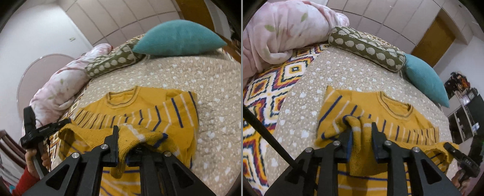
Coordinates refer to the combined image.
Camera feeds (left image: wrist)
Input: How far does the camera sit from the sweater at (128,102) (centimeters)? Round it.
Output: Relative to the camera, the sweater at (128,102) sits at a depth of 29 centimeters.
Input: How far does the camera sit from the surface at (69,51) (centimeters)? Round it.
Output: Relative to the camera, the surface at (69,51) sits at a depth of 144 centimeters.
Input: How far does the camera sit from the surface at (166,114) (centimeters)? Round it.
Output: Relative to the camera, the surface at (166,114) sits at a depth of 17 centimeters.
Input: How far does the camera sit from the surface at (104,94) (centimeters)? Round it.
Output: Relative to the camera, the surface at (104,94) sits at a depth of 42 centimeters.
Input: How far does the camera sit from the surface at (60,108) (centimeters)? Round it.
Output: Relative to the camera, the surface at (60,108) sits at a depth of 53 centimeters.
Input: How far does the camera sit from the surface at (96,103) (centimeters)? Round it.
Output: Relative to the camera, the surface at (96,103) sits at a depth of 39 centimeters.
